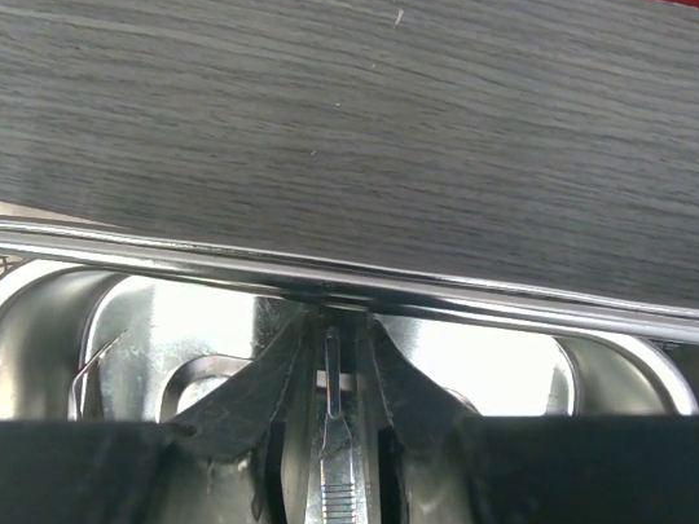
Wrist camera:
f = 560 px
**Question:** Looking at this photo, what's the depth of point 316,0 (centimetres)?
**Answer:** 16.1 centimetres

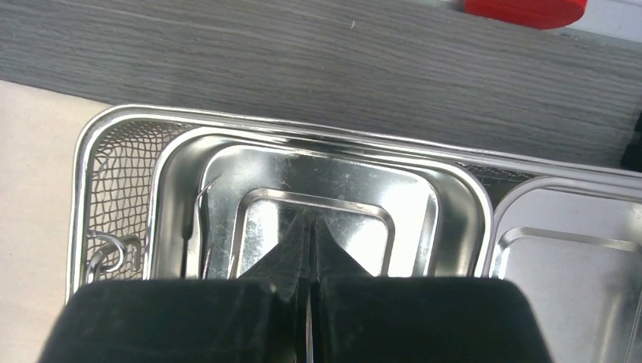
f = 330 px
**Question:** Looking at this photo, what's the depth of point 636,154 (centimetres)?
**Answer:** 19.4 centimetres

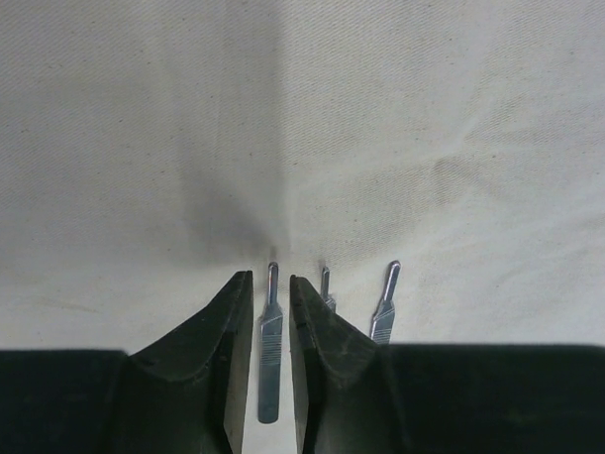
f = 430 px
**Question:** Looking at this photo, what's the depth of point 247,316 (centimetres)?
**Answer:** 12.9 centimetres

